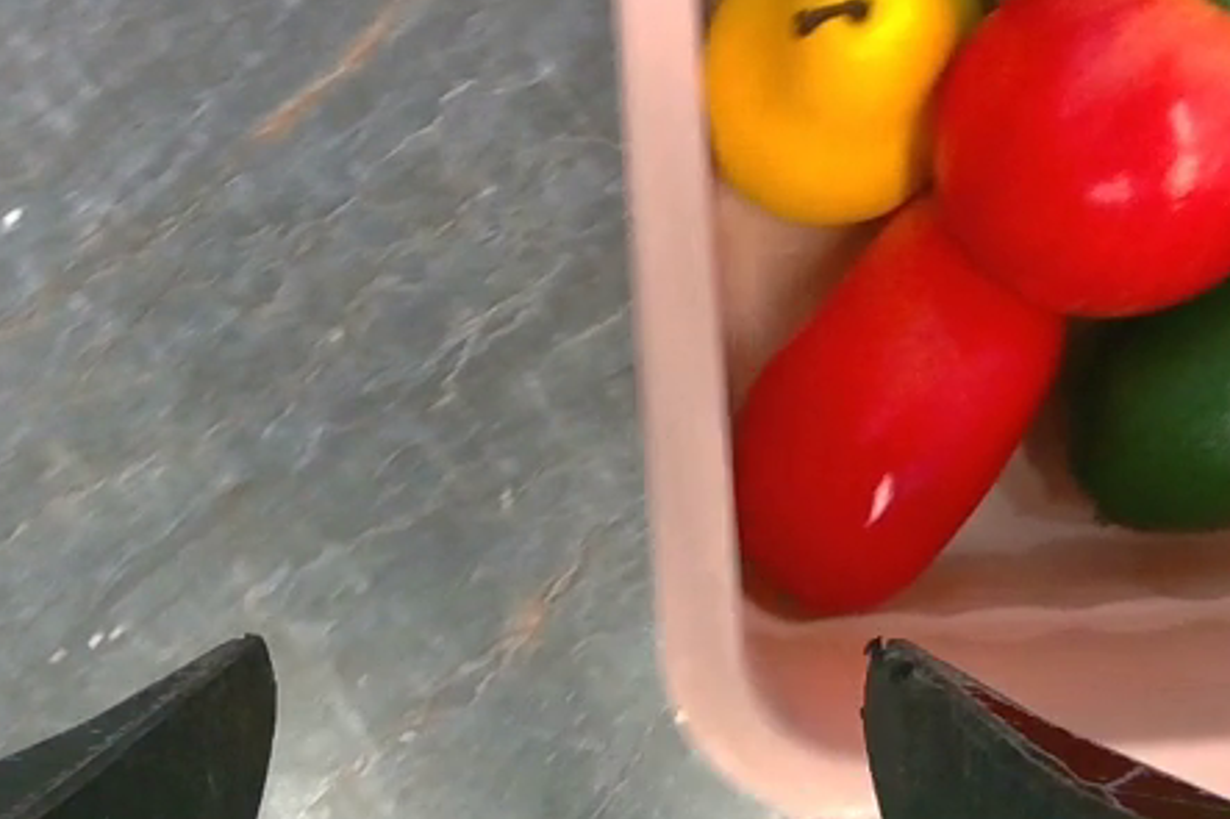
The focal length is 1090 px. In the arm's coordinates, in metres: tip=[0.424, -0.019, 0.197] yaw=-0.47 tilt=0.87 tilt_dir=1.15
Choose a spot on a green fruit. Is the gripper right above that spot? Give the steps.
Green fruit: at (1223, 403)
Spot straight below the gripper: (605, 572)
Offset right in the picture ≈ 0.147 m
Offset up in the picture ≈ 0.043 m
Picture right, in the arm's axes = (cos(yaw), sin(yaw)) = (cos(-0.47), sin(-0.47)) = (0.892, -0.453)
Picture up, in the arm's axes = (-sin(yaw), cos(yaw)) = (0.453, 0.892)
Move = offset right × picture right + offset up × picture up = 0.147 × (0.892, -0.453) + 0.043 × (0.453, 0.892) = (0.151, -0.028) m
Target = tip + move = (0.424, -0.019) + (0.151, -0.028) = (0.575, -0.047) m
Length of the move = √(0.151² + (-0.028)²) = 0.154 m
Lined up (within 0.02 m)? 0.154 ≥ 0.02, so no
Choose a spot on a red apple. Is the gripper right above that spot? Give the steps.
Red apple: at (1136, 126)
Spot straight below the gripper: (605, 572)
Offset right in the picture ≈ 0.109 m
Offset up in the picture ≈ 0.095 m
Picture right, in the arm's axes = (cos(yaw), sin(yaw)) = (cos(-0.47), sin(-0.47)) = (0.892, -0.453)
Picture up, in the arm's axes = (-sin(yaw), cos(yaw)) = (0.453, 0.892)
Move = offset right × picture right + offset up × picture up = 0.109 × (0.892, -0.453) + 0.095 × (0.453, 0.892) = (0.140, 0.035) m
Target = tip + move = (0.424, -0.019) + (0.140, 0.035) = (0.564, 0.016) m
Length of the move = √(0.140² + 0.035²) = 0.144 m
Lined up (within 0.02 m)? 0.144 ≥ 0.02, so no
